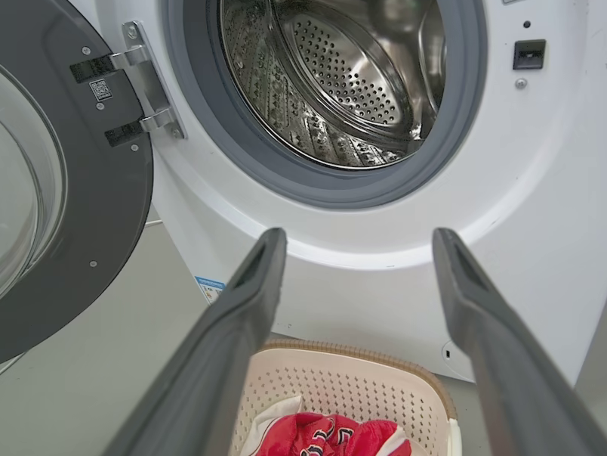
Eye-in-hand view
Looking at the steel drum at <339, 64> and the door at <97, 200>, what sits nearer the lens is the door.
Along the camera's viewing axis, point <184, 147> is 20.6 inches out.
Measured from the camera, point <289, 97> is 30.0 inches away.
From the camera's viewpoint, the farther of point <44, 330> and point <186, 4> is point <44, 330>.
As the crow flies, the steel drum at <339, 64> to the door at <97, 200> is 20.1 inches.
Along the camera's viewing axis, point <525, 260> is 14.2 inches out.
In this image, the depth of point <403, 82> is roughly 27.6 inches.
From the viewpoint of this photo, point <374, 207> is 17.1 inches away.
